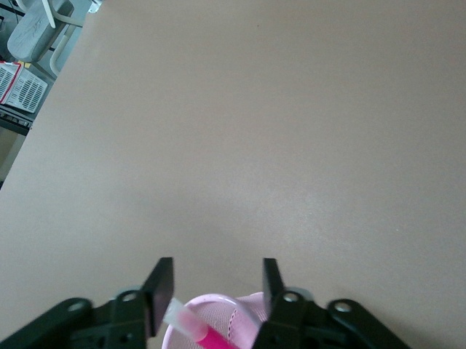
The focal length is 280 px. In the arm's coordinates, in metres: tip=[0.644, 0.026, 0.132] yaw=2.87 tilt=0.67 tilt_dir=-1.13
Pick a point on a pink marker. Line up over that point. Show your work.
Pink marker: pixel (194, 329)
Spot straight below the gripper: (288, 288)
Offset right in the image ≈ -0.035 m
Offset up in the image ≈ -0.026 m
Image right, in the arm's axes = (cos(yaw), sin(yaw)) = (cos(2.87), sin(2.87)) = (-0.963, 0.268)
Image up, in the arm's axes = (-sin(yaw), cos(yaw)) = (-0.268, -0.963)
Move = offset right · image right + offset up · image up = -0.035 · (-0.963, 0.268) + (-0.026) · (-0.268, -0.963) = (0.041, 0.016) m
Goal = tip + move = (0.644, 0.026) + (0.041, 0.016) = (0.685, 0.042) m
Distance to move = √(0.041² + 0.016²) = 0.044 m
Lined up already (within 0.02 m)? 0.044 ≥ 0.02, so no
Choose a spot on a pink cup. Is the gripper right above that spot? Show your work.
Pink cup: pixel (240, 310)
Spot straight below the gripper: (288, 288)
Offset right in the image ≈ -0.009 m
Offset up in the image ≈ -0.016 m
Image right, in the arm's axes = (cos(yaw), sin(yaw)) = (cos(2.87), sin(2.87)) = (-0.963, 0.268)
Image up, in the arm's axes = (-sin(yaw), cos(yaw)) = (-0.268, -0.963)
Move = offset right · image right + offset up · image up = -0.009 · (-0.963, 0.268) + (-0.016) · (-0.268, -0.963) = (0.013, 0.013) m
Goal = tip + move = (0.644, 0.026) + (0.013, 0.013) = (0.657, 0.039) m
Distance to move = √(0.013² + 0.013²) = 0.018 m
Lined up (within 0.02 m)? 0.018 < 0.02, so yes
